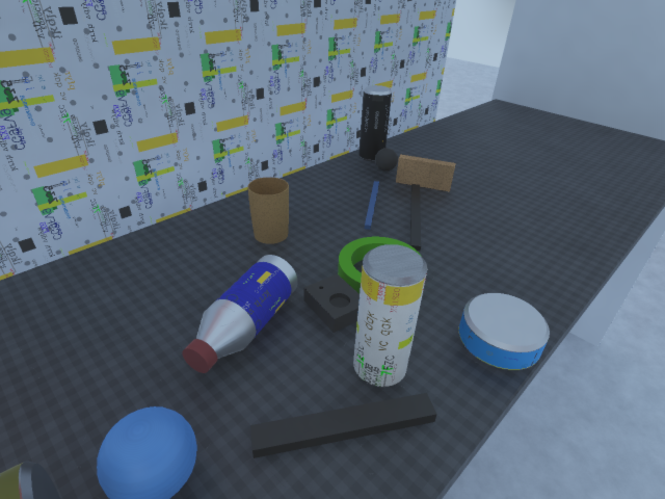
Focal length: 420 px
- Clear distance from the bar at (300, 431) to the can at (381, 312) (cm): 1.9
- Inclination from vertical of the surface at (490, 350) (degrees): 1
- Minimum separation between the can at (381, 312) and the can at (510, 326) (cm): 6.9
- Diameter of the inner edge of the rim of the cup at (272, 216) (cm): 5.2
